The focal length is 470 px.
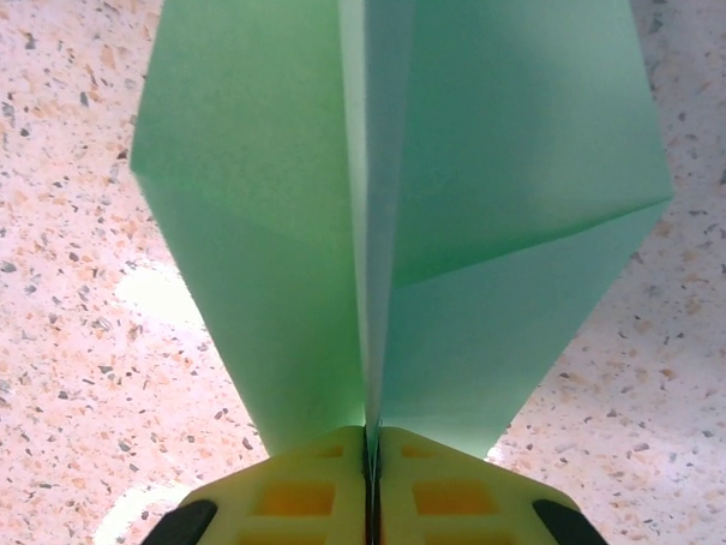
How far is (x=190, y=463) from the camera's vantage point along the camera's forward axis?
0.139m

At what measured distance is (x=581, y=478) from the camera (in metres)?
0.125

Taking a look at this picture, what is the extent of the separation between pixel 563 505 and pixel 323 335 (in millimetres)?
48

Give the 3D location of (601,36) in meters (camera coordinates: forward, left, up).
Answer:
(0.079, -0.041, 0.040)

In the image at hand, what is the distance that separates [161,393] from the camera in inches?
5.26

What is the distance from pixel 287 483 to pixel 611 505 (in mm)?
102

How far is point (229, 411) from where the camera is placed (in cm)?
13.2

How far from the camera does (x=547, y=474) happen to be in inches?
4.94

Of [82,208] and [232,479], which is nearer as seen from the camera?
[232,479]

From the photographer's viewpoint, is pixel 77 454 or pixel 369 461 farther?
pixel 77 454

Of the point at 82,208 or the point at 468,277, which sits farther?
the point at 82,208

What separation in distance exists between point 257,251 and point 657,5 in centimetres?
9.3

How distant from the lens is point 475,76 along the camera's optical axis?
78 millimetres

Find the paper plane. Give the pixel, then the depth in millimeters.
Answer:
(281, 225), 81 millimeters

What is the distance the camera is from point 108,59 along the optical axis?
11.0 cm

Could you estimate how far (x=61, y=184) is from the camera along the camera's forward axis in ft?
0.394

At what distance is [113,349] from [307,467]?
8.6cm

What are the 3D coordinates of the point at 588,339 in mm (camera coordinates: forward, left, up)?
(114, -55, -16)
